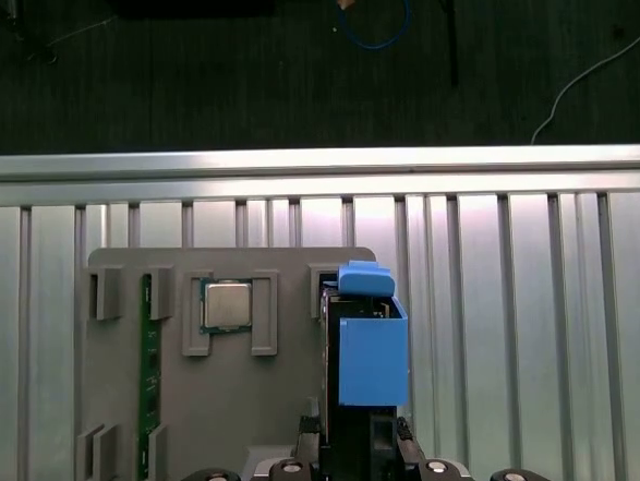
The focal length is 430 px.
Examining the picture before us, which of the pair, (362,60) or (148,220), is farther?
(362,60)

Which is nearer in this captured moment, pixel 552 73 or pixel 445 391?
pixel 445 391

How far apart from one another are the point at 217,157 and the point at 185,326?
125 mm

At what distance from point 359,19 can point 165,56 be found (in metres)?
0.532

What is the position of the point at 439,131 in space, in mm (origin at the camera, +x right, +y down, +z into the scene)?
(325, -294, 1163)

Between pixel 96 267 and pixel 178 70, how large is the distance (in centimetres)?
101.1

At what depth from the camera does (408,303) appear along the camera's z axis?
32.0 centimetres

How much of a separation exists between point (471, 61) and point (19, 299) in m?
1.207

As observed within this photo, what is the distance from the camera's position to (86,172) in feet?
1.051

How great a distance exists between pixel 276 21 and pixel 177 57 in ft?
0.927

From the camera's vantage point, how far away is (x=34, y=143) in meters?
1.134

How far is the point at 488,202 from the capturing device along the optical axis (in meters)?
0.326

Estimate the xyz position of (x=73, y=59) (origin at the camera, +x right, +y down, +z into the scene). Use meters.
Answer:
(-0.652, -0.479, 1.155)

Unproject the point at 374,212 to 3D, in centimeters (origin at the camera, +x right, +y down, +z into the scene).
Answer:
(4.1, -2.1, 32.4)

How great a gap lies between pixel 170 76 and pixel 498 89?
890 mm

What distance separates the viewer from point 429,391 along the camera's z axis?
31.4 centimetres

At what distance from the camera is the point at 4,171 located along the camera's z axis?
31.8cm

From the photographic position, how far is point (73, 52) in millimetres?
1156

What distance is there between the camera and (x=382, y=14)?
118.4 cm

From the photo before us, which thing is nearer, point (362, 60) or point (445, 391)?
point (445, 391)

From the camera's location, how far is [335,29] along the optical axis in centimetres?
117.4
